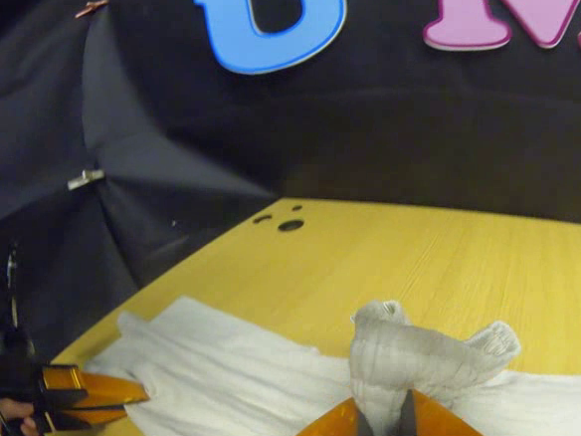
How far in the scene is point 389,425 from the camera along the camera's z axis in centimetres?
9.2

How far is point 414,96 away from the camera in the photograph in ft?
1.547

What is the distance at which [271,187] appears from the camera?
83.1 centimetres

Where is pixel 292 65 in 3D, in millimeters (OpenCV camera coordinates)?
(-17, -334, 559)

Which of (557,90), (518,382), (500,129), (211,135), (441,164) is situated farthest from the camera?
(211,135)

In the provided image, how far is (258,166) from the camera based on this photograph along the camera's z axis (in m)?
0.804

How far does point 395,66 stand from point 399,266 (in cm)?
37.0

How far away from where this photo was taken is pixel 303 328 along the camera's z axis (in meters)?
0.360

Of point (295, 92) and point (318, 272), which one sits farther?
point (295, 92)

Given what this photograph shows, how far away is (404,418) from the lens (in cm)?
8.9

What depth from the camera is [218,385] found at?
26.6 centimetres

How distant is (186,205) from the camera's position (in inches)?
34.45

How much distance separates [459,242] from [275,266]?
30.8 centimetres

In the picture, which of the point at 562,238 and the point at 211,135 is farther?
the point at 211,135

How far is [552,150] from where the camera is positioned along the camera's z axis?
0.374 meters

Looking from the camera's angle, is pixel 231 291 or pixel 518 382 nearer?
pixel 518 382

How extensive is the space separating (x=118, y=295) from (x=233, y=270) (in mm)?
353

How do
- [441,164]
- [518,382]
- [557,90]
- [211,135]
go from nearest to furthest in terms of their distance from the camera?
[518,382] → [557,90] → [441,164] → [211,135]

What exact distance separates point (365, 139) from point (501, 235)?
1.052 ft

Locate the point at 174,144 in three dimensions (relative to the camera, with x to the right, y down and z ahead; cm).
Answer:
(-33.3, -23.3, 83.7)

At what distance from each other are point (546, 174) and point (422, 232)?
253mm

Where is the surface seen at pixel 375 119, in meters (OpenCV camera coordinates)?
(0.143, -0.206, 0.544)

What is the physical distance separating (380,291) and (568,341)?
0.246 metres
